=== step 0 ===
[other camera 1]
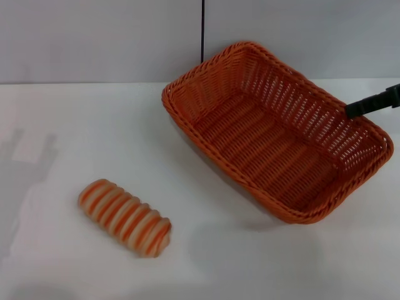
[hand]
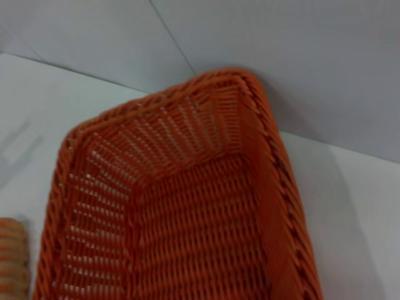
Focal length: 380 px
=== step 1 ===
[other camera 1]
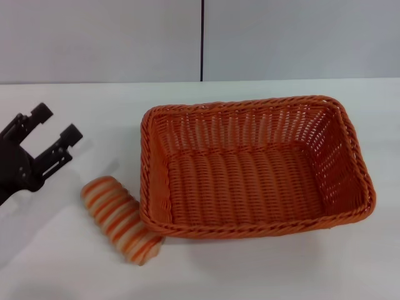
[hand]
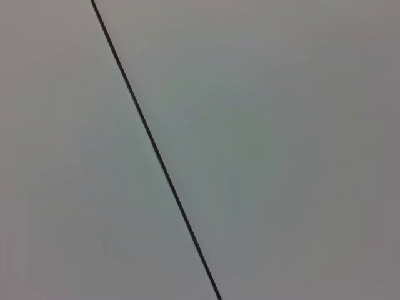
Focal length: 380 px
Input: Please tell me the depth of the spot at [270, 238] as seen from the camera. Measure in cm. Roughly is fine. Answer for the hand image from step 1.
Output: 33
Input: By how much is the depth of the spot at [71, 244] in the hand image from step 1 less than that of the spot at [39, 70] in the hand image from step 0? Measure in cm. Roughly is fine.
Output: 35
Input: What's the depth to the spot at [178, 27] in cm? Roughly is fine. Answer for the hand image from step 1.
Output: 35
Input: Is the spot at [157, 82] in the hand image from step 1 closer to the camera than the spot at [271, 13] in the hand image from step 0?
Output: No.
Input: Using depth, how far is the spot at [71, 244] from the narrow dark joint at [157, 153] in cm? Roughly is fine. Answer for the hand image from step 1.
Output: 11
